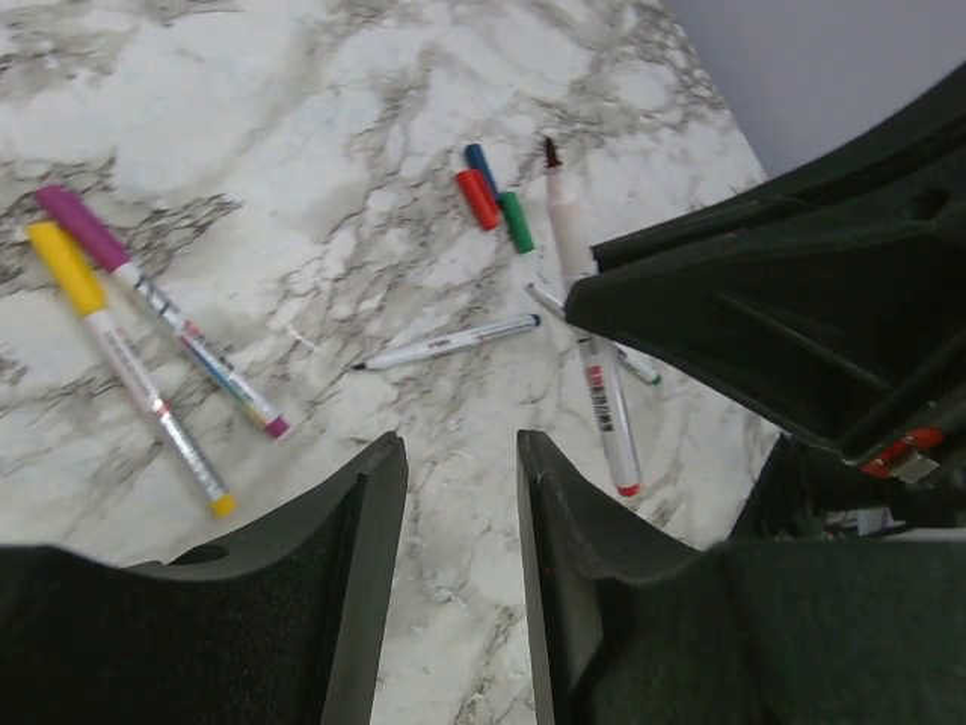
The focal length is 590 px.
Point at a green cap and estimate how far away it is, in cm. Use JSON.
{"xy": [510, 207], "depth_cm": 39.8}
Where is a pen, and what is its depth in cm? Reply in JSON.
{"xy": [52, 242], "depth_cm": 23.8}
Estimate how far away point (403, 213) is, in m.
0.356
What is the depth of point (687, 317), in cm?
15.3
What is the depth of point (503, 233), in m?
0.400
